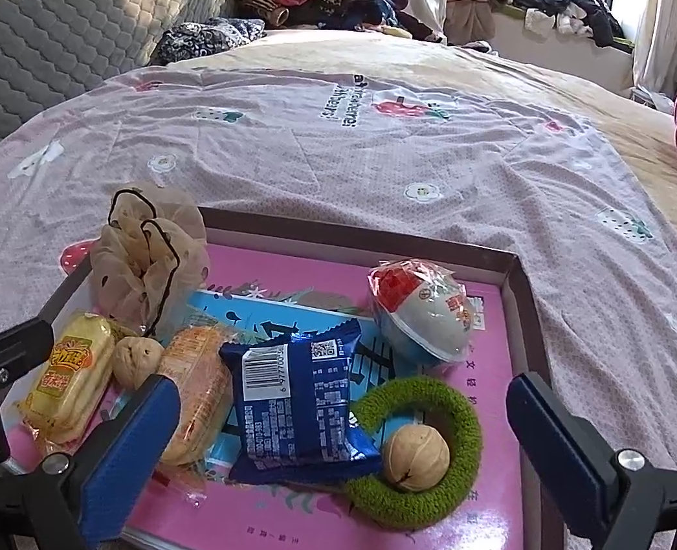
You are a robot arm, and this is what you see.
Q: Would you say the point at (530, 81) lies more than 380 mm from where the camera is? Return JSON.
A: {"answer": true}
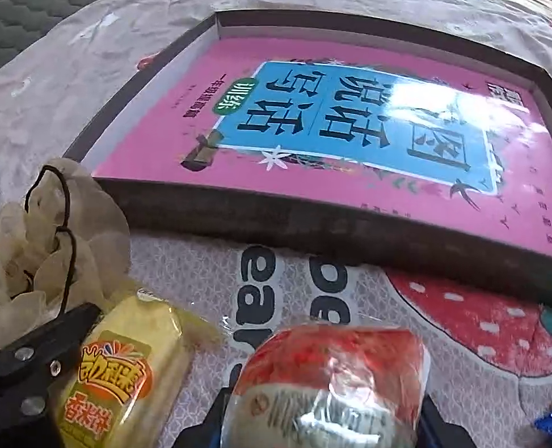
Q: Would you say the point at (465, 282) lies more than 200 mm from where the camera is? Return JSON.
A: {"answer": false}
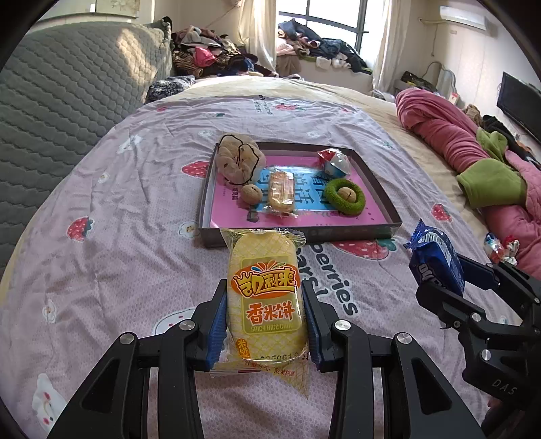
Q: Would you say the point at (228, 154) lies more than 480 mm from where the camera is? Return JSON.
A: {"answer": false}
